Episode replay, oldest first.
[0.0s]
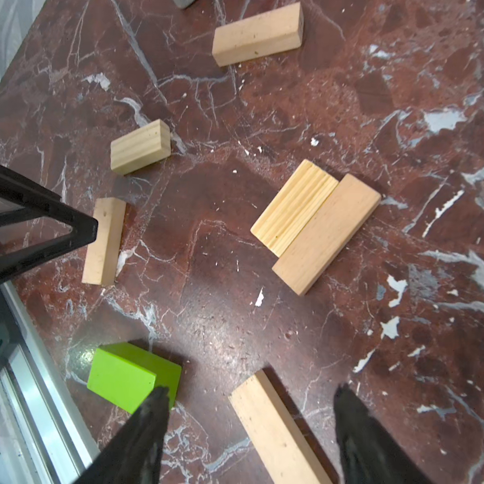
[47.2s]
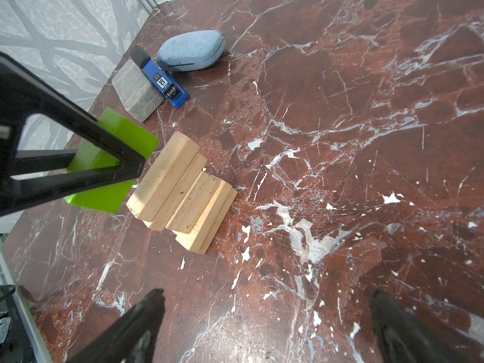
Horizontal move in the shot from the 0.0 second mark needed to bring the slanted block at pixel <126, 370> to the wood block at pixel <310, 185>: right.
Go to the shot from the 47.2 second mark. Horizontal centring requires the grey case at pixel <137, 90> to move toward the right.
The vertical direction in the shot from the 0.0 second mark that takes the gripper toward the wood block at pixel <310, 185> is up.
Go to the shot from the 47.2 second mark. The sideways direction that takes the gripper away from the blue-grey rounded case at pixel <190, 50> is right.
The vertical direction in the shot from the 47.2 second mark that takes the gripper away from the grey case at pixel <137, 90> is down.
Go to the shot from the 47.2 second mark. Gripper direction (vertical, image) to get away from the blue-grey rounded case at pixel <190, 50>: down.
